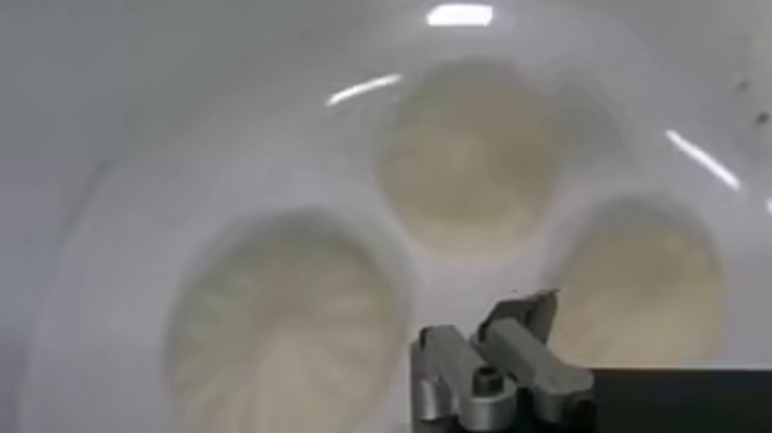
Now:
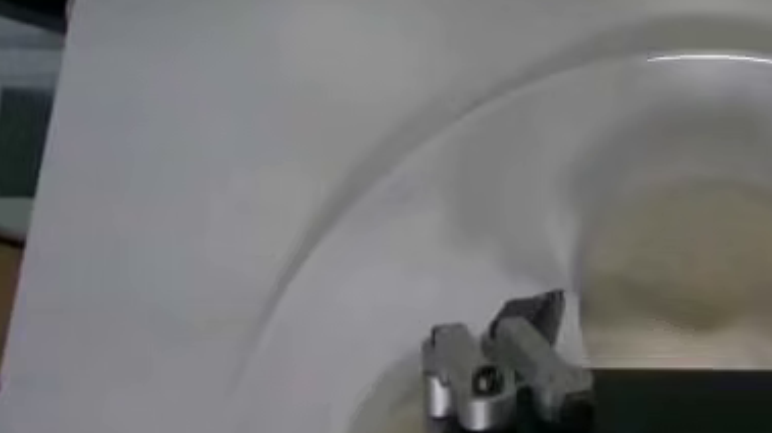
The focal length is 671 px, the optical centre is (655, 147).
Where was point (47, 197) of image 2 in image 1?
out of view
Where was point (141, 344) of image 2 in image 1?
out of view
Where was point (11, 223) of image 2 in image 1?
out of view
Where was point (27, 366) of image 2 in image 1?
out of view
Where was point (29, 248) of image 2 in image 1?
out of view
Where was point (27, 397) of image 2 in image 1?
out of view
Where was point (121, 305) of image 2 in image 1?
out of view
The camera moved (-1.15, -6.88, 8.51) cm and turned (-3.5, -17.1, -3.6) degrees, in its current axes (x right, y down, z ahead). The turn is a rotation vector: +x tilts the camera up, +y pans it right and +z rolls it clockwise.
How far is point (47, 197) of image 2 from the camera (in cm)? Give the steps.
Match in image 1: out of view, so can't triangulate
Depth ≈ 24.2 cm
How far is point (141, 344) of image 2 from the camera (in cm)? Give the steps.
Match in image 1: out of view, so can't triangulate
Depth ≈ 23.5 cm
